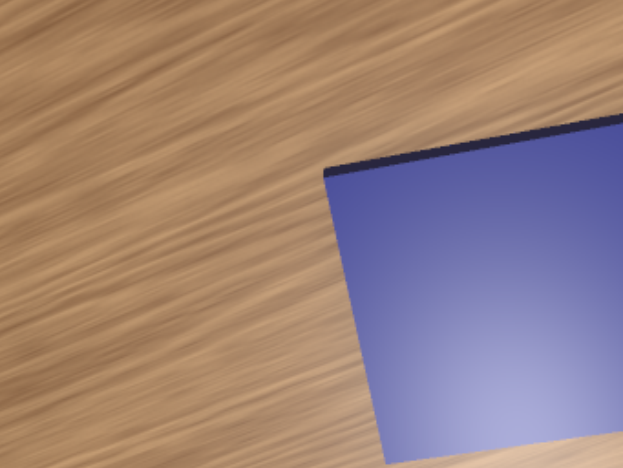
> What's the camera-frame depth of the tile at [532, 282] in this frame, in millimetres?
172 millimetres
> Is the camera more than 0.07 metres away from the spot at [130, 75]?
yep
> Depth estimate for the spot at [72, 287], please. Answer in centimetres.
18.2 centimetres
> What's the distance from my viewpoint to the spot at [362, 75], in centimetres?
16.1 centimetres
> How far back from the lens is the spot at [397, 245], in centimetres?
17.0 centimetres
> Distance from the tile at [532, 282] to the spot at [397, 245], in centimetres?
2.8 centimetres
